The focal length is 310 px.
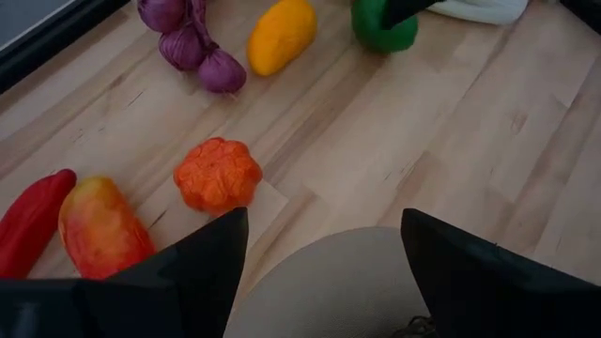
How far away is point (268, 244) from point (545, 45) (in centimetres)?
51.5

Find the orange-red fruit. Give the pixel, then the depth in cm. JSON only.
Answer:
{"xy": [218, 176], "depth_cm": 26.9}

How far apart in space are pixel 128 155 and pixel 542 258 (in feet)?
1.664

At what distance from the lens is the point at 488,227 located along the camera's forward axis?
0.377 meters

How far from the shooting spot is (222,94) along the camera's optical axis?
1.145 feet

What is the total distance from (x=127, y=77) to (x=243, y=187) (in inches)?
7.54

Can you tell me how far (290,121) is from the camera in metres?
0.358

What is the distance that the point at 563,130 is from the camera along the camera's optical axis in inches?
17.12

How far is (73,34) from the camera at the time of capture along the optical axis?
1.072 feet

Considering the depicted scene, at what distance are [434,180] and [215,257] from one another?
1.162 feet

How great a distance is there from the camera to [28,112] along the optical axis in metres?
0.306

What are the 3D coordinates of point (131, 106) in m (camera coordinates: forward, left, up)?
(0.327, 0.185, 0.071)

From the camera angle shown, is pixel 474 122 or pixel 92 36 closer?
pixel 92 36

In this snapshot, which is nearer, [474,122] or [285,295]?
[285,295]

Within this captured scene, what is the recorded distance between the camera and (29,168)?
29.5cm

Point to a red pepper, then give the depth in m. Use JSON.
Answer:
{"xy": [27, 221], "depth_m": 0.261}

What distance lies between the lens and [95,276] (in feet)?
0.782

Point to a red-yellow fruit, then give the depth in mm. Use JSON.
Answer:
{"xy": [94, 230], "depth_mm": 245}

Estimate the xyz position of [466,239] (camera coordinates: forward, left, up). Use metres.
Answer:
(0.079, -0.043, -0.018)

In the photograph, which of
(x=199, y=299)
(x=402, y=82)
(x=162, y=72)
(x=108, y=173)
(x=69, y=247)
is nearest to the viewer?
(x=199, y=299)
